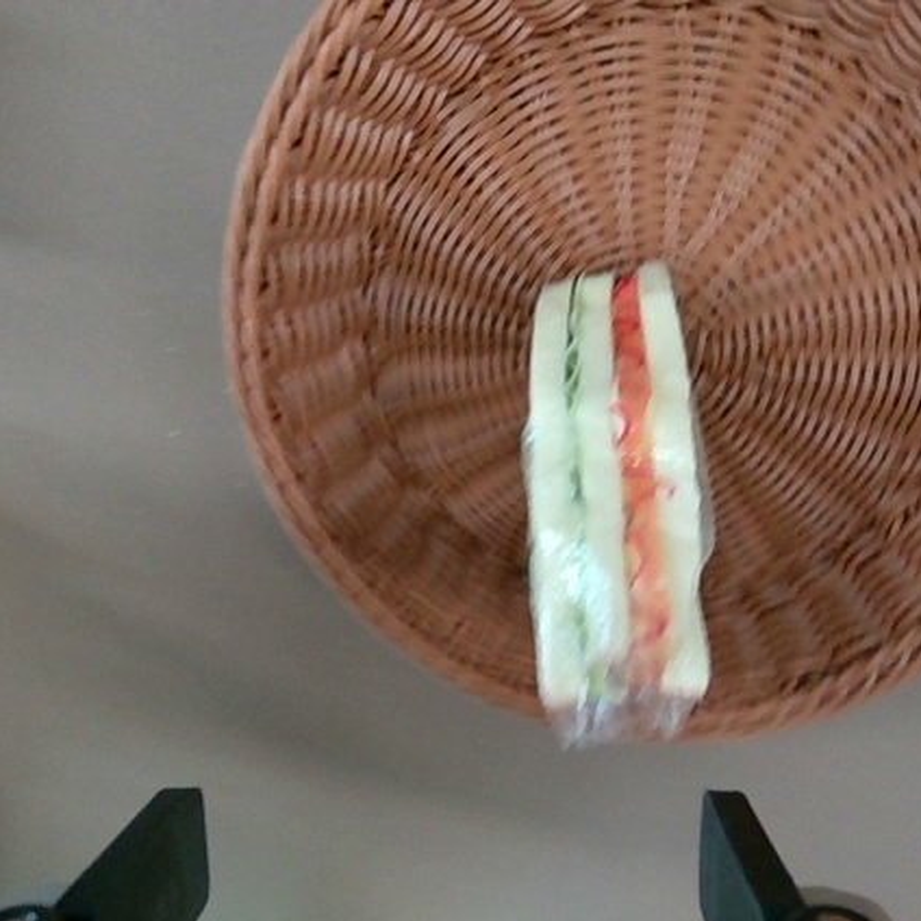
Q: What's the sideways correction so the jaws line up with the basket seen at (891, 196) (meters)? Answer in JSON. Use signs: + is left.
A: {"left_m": -0.135}
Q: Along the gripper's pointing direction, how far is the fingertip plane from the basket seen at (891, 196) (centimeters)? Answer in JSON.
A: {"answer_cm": 13.9}
